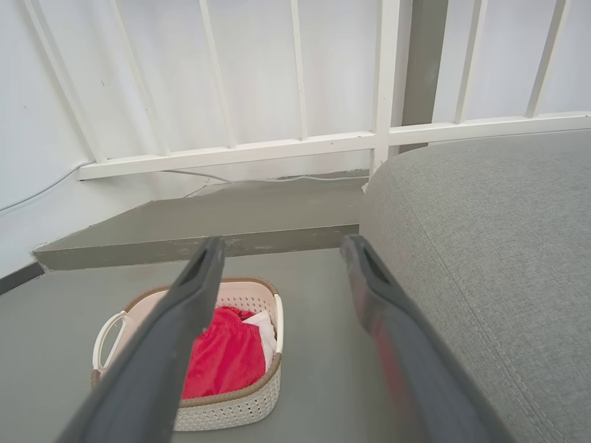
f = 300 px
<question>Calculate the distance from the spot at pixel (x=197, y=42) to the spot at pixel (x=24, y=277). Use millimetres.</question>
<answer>Just about 854 mm.</answer>
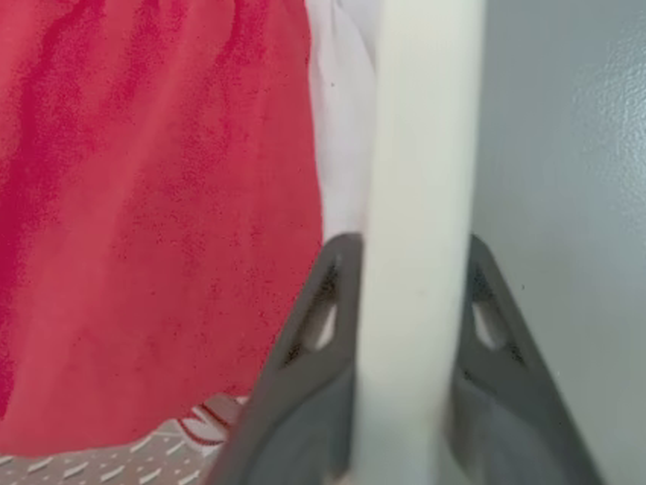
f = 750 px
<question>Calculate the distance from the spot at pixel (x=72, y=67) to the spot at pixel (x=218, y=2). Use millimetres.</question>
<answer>Just about 36 mm.</answer>
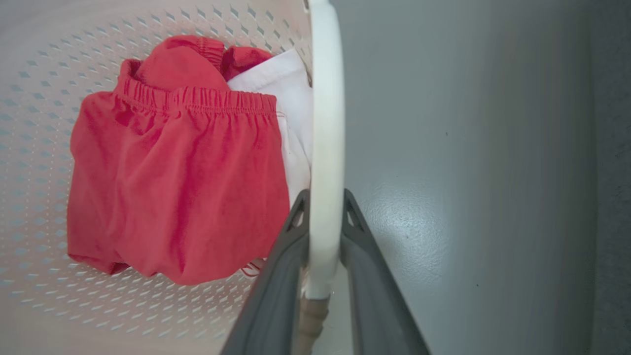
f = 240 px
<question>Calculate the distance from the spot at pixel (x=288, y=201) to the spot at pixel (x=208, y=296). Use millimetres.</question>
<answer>Just about 101 mm.</answer>
